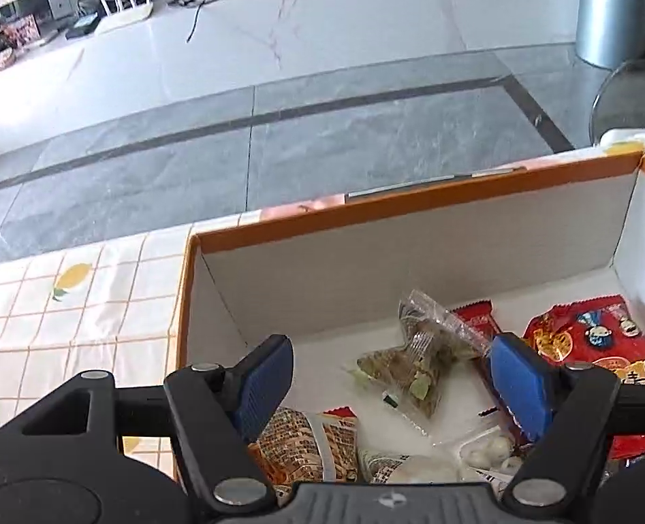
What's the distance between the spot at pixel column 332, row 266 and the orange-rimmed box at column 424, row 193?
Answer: 0.07 m
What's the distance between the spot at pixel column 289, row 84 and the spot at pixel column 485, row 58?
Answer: 0.63 m
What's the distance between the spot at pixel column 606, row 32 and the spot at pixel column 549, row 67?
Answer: 0.22 m
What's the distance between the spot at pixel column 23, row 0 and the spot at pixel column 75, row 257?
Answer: 1.59 m
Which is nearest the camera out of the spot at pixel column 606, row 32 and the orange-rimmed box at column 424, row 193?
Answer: the orange-rimmed box at column 424, row 193
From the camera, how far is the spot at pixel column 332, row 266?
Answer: 0.31 m
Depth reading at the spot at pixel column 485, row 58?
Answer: 1.46 m
